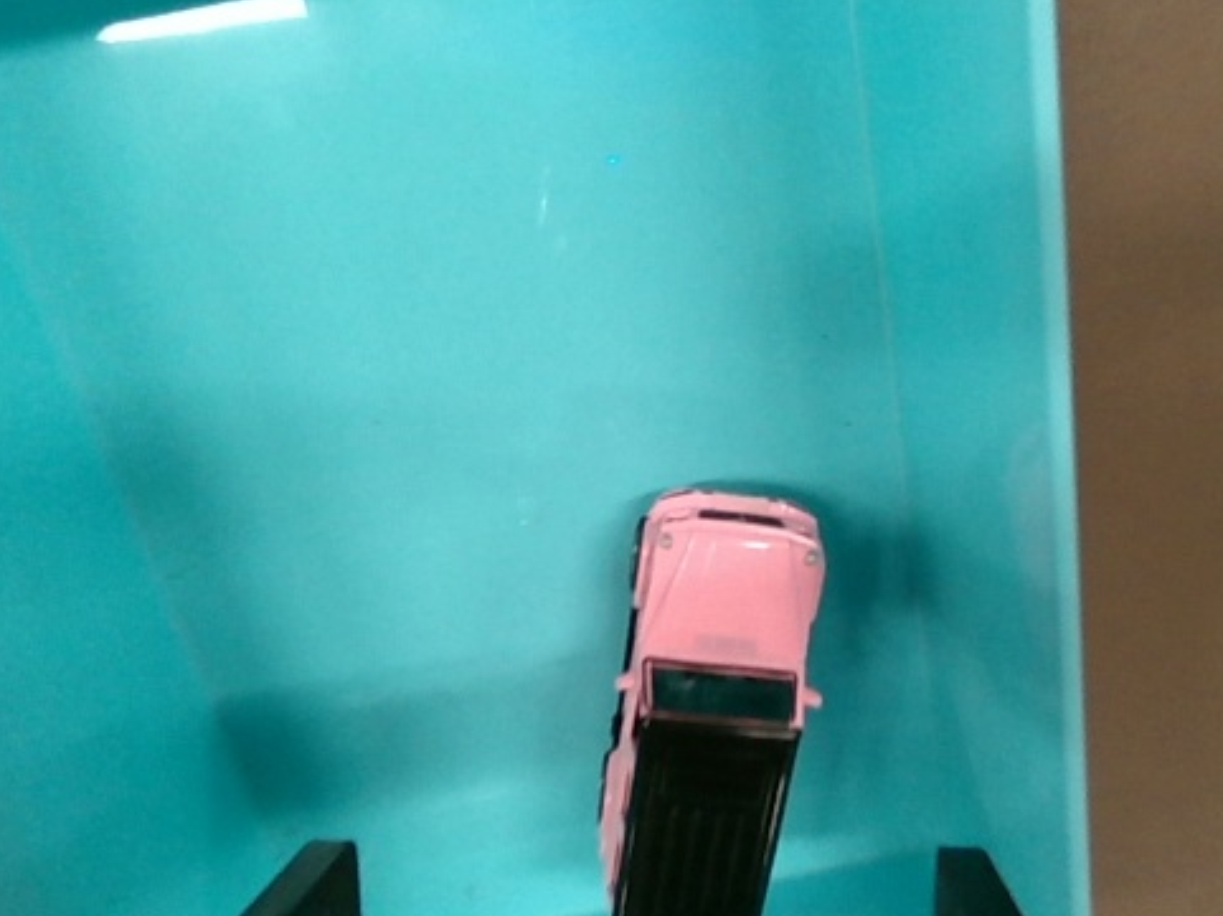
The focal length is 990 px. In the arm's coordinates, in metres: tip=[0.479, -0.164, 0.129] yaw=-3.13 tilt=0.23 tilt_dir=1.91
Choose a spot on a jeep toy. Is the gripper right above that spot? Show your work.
Jeep toy: pixel (711, 706)
Spot straight below the gripper: (646, 601)
Error right in the picture: about 0.016 m
Error up in the picture: about -0.024 m
Picture right, in the arm's axes = (cos(yaw), sin(yaw)) = (cos(-3.13), sin(-3.13)) = (-1.000, -0.012)
Picture up, in the arm's axes = (-sin(yaw), cos(yaw)) = (0.012, -1.000)
Move = error right * picture right + error up * picture up = 0.016 * (-1.000, -0.012) + (-0.024) * (0.012, -1.000) = (-0.016, 0.024) m
Goal = tip + move = (0.479, -0.164) + (-0.016, 0.024) = (0.463, -0.140) m
Distance to move = sqrt((-0.016)^2 + 0.024^2) = 0.029 m
Lined up (within 0.02 m)? 0.029 >= 0.02, so no
